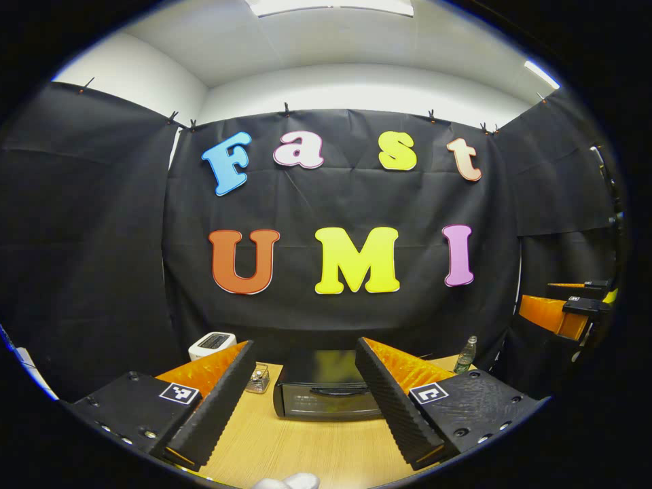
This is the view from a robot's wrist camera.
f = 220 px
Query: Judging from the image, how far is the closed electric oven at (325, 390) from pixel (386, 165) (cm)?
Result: Roughly 89.2 cm in a straight line.
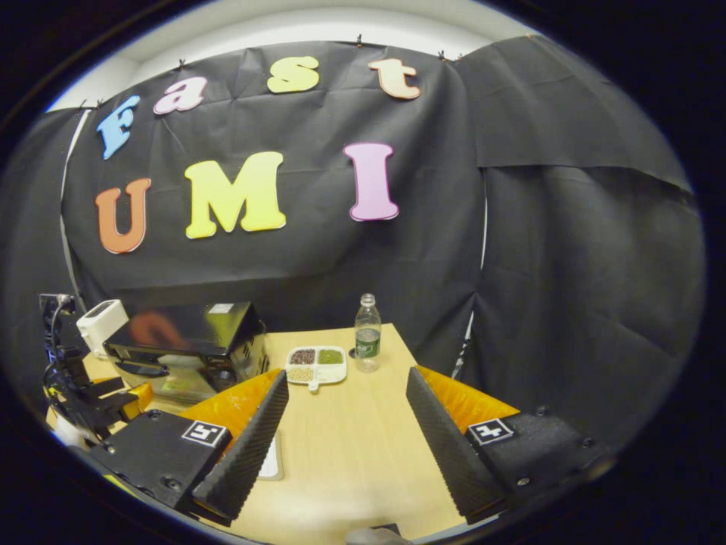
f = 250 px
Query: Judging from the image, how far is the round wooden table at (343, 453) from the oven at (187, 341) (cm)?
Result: Roughly 36.1 cm in a straight line.
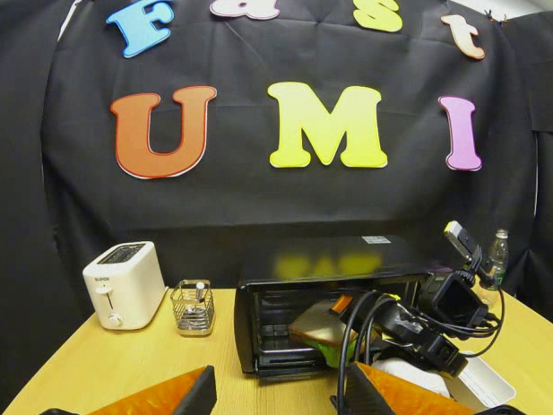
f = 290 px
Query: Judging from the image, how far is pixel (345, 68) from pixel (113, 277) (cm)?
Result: Roughly 82.2 cm in a straight line.
